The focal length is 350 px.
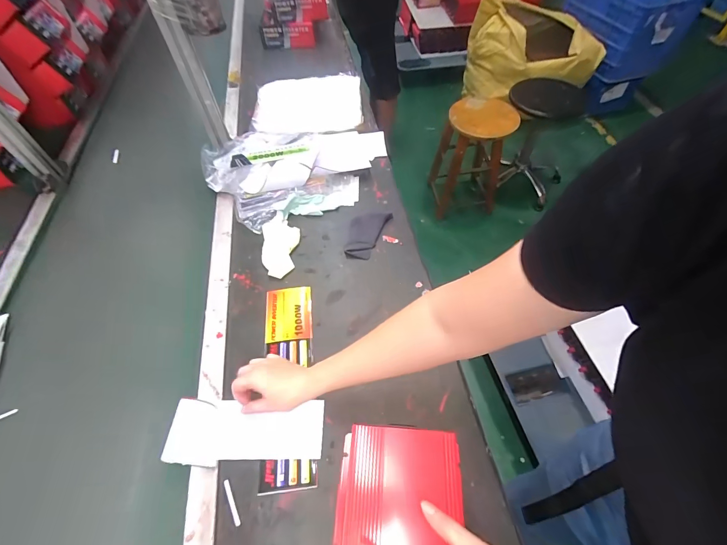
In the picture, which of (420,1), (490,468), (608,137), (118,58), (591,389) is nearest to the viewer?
(490,468)

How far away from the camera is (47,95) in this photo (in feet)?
2.806

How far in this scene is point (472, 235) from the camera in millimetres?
1632

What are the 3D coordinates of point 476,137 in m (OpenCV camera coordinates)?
(0.436, -0.520, 1.349)

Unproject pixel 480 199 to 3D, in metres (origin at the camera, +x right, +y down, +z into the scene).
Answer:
(0.557, -0.347, 1.661)

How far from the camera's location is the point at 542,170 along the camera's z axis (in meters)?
1.724

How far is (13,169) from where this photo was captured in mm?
822

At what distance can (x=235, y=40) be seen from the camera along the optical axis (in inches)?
40.89

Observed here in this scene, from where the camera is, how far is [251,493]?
49.3cm

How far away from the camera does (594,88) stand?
1.826 meters

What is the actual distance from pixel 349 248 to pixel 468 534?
51.1 centimetres

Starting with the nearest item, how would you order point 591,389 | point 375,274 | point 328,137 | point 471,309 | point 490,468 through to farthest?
point 471,309 → point 490,468 → point 375,274 → point 328,137 → point 591,389

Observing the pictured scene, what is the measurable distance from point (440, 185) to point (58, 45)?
143.8 cm

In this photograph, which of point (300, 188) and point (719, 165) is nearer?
point (719, 165)

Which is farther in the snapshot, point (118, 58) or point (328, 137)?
point (118, 58)

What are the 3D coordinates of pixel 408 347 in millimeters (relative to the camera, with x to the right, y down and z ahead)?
(51, 86, 402)

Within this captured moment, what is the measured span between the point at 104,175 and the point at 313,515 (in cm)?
92.6

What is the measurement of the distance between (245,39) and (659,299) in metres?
1.302

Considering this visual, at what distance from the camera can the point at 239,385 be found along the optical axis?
1.640ft

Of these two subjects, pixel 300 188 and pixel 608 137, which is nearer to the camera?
pixel 300 188

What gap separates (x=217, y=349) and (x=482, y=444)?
0.457 m

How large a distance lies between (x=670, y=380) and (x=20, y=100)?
4.088 ft

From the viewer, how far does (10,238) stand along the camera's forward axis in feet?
2.454
